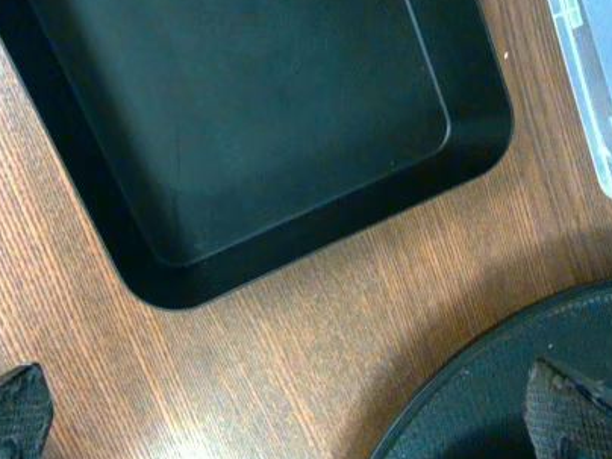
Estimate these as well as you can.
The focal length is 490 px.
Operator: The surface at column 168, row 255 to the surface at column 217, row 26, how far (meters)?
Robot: approx. 0.113 m
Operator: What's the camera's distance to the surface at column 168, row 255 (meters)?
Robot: approx. 0.241 m
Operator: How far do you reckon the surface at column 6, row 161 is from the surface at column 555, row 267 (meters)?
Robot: approx. 0.298 m
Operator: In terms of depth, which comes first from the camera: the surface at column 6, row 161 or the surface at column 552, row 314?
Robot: the surface at column 6, row 161
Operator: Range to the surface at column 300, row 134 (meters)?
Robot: approx. 0.246 m
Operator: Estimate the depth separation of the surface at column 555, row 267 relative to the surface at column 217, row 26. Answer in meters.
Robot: approx. 0.063 m
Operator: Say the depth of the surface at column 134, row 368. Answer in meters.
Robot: approx. 0.249 m
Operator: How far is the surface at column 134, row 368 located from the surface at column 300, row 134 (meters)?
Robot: approx. 0.145 m
